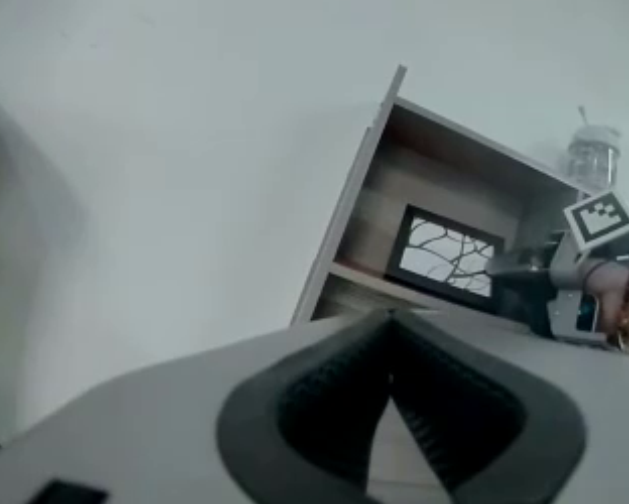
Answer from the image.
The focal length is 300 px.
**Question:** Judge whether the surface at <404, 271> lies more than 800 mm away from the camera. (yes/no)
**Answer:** no

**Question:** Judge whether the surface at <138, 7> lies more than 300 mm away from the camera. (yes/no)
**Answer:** yes

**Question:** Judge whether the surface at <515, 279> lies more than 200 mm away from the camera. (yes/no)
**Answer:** yes

